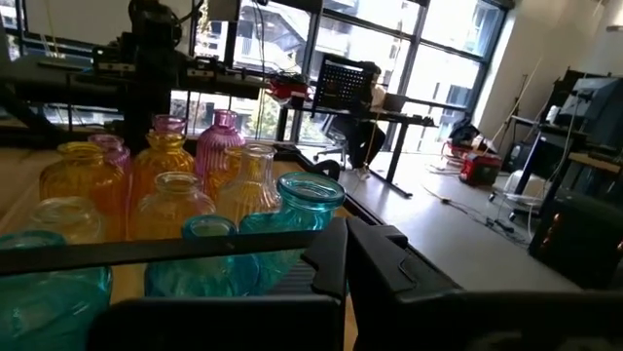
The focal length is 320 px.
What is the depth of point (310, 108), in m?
2.563
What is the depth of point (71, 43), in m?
2.238
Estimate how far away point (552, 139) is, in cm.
309.5
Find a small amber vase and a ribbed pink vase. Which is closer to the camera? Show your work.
Small amber vase: pixel (83, 176), depth: about 26.4 cm
Ribbed pink vase: pixel (167, 123), depth: about 37.3 cm
Compare the depths: 26.4 < 37.3
Answer: small amber vase
